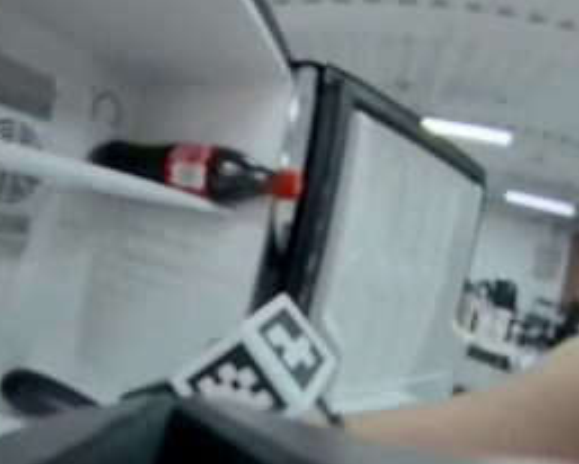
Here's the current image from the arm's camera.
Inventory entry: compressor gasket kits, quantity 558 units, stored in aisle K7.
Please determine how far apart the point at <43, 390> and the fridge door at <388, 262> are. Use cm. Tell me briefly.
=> ~44.2 centimetres
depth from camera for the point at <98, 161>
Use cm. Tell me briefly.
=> About 34.5 centimetres from the camera.
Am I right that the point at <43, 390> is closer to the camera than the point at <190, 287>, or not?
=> Yes.
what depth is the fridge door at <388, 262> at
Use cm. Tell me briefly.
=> About 47.2 centimetres from the camera.
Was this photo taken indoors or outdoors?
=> It was taken indoors.
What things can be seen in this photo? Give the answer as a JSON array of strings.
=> ["cola bottle with a red cap", "open fridge", "fridge door", "white shelf", "black-and-white square markers", "dark rounded object", "ceiling lights", "blurry background clutter"]
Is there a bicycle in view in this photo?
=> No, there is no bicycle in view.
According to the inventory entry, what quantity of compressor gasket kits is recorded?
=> The recorded quantity is 558 units.
